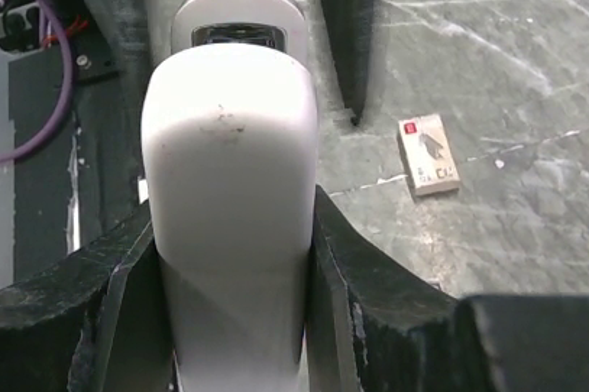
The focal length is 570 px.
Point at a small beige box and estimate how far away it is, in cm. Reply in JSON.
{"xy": [423, 145], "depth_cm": 40.8}
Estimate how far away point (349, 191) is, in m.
0.420
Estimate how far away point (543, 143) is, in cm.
40.7
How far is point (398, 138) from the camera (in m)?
0.424
